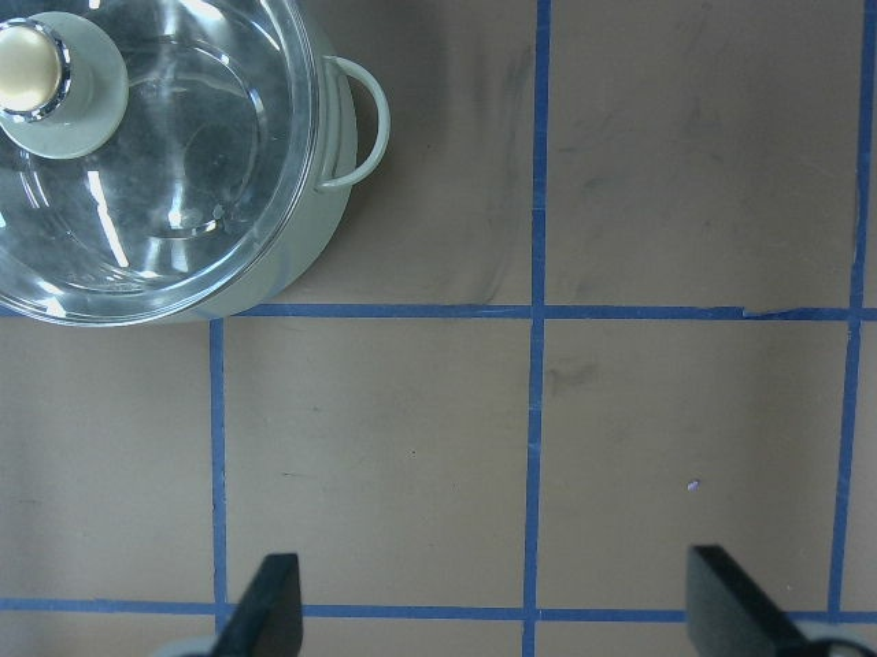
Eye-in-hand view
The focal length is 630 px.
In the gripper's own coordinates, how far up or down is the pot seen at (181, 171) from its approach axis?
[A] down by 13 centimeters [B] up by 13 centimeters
[B] up by 13 centimeters
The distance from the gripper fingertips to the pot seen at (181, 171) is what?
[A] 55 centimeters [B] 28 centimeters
[B] 28 centimeters
